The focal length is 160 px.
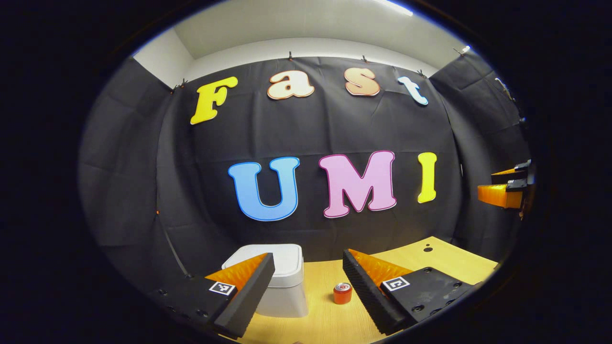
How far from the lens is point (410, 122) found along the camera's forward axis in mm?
630

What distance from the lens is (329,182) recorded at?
0.65 m

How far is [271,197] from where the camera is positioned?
659mm

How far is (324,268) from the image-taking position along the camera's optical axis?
64.6 cm

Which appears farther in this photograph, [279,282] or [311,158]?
[311,158]

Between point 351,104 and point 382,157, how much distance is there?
32.9cm

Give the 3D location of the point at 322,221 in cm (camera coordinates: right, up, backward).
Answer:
(7.4, -23.4, -66.6)

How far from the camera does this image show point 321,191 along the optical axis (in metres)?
0.66

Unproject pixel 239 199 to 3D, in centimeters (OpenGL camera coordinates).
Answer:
(-30.9, -12.5, -65.7)

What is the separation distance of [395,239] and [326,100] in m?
0.90

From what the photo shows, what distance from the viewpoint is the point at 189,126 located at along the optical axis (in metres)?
0.65

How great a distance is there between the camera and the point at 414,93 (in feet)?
2.05

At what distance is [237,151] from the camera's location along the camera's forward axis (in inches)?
25.74

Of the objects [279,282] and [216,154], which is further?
[216,154]

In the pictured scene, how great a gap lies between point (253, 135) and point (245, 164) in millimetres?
154

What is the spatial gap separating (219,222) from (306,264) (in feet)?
1.72

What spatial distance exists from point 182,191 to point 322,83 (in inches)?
39.23

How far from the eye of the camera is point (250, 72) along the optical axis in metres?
0.65

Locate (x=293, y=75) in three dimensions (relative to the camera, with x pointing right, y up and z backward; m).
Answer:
(-0.066, 0.611, -0.650)

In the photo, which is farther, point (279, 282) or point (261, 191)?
point (261, 191)

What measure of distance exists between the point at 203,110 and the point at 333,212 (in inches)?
36.80
